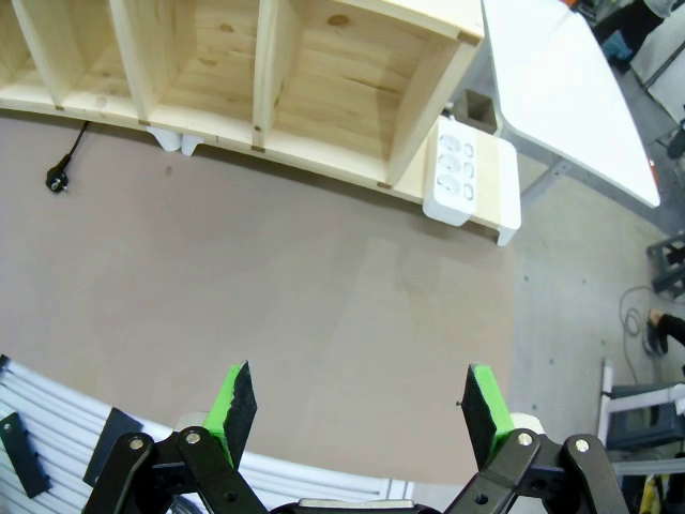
Quick one: point 349,67 or point 373,472, which is farther out from the camera? -> point 349,67
Tell me how far it is between point 171,344 and point 345,179. Give it in centimetres. -> 33.5 centimetres
Compute the depth of point 345,187 in camera coordinates. Give it in centimetres. -> 61.2 centimetres
I need to know: is point 571,333 over 350 centimetres from the camera? (yes/no) -> no
Point 345,179 — depth (centimetres)? -> 55.9 centimetres
Estimate the distance that separates point 345,187 and point 349,67. Give it in centimetres. -> 20.1 centimetres
